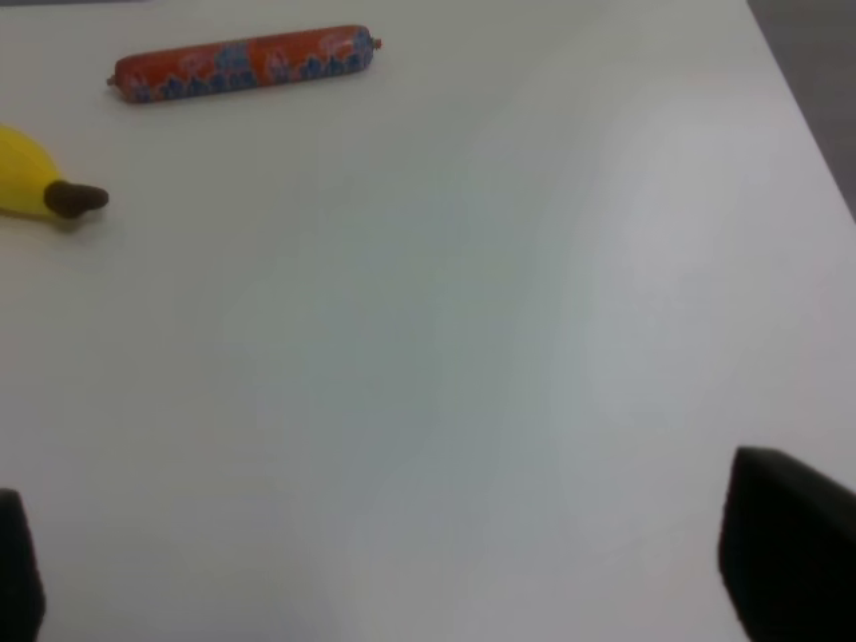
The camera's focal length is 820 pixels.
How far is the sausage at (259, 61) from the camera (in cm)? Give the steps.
Physical span ≈ 20.3 cm
Endpoints: (109, 83), (380, 45)
Span in the image = √((380 - 109)² + (83 - 45)²) = 274 px
Distance = focal length × physical span / span in the image = 820 × 20.3 / 274 = 60.8 cm
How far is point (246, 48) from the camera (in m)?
0.606
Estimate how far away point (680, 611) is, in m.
0.367
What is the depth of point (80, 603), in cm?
36.8
